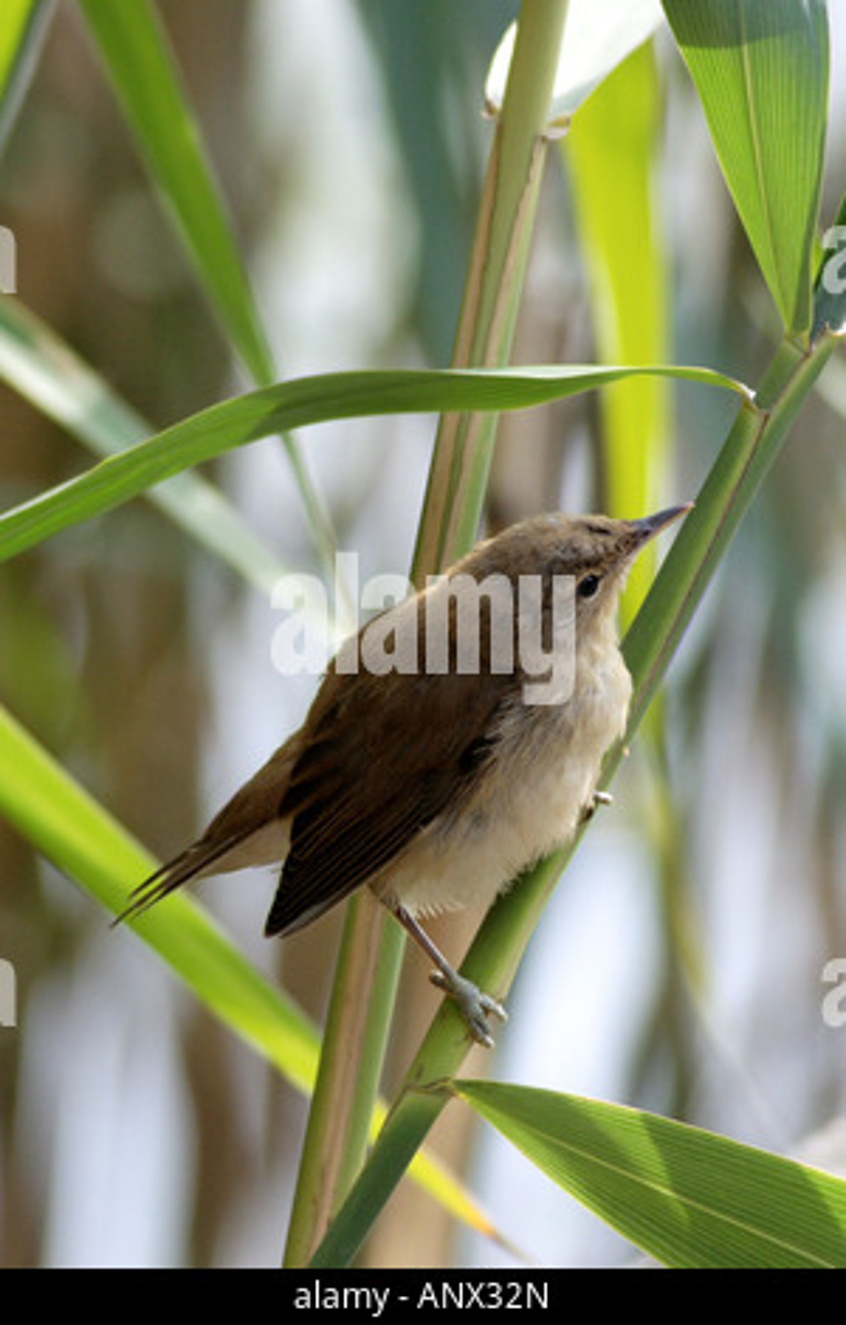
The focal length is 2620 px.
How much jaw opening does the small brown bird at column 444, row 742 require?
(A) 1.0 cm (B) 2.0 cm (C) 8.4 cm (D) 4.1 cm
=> D
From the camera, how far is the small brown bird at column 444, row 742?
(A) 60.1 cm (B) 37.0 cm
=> B
